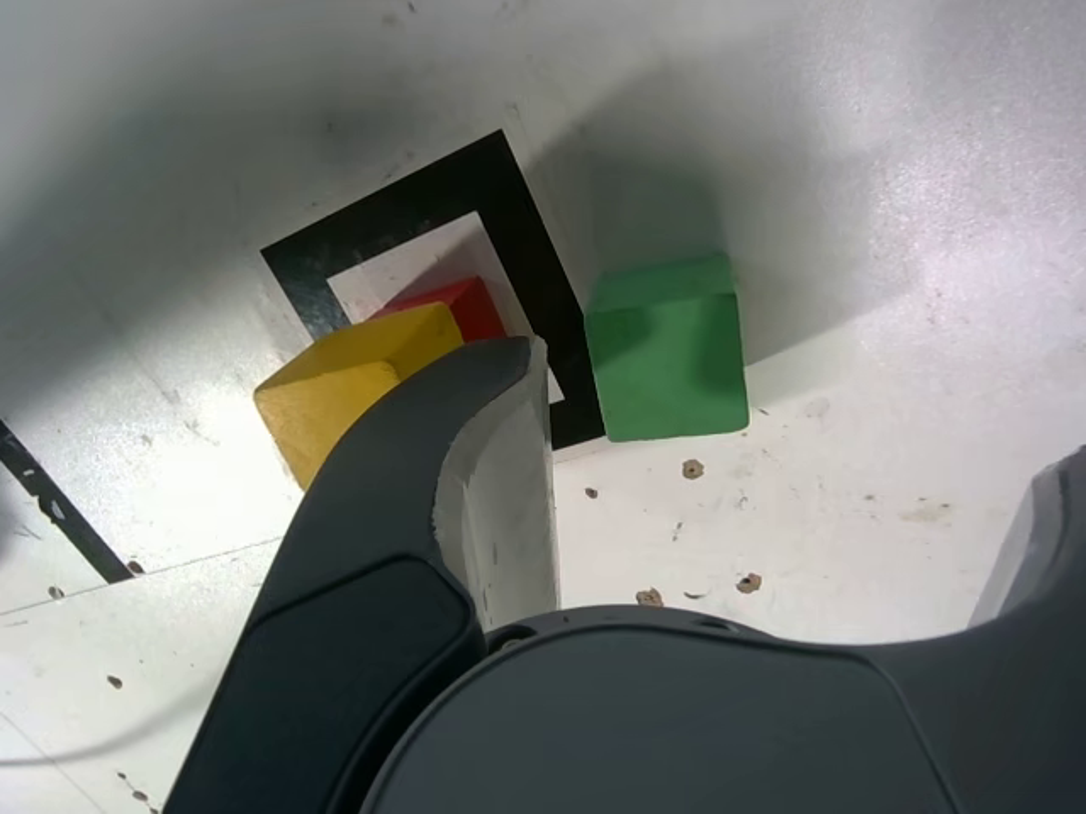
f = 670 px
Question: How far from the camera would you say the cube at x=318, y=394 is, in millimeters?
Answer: About 154 millimeters from the camera.

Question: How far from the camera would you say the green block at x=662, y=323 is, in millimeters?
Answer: About 170 millimeters from the camera.

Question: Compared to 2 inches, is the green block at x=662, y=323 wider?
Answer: no

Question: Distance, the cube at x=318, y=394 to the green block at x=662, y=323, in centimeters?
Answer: Looks like 9 centimeters.

